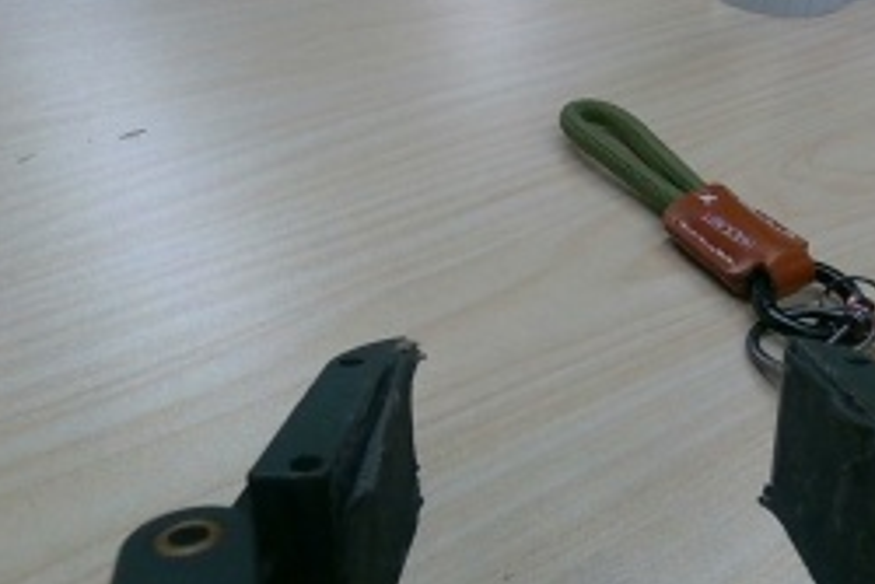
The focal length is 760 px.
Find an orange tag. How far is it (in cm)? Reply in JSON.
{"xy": [729, 236], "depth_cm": 19.2}
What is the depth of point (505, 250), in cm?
20.7
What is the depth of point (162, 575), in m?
0.060
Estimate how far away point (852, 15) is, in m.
0.336
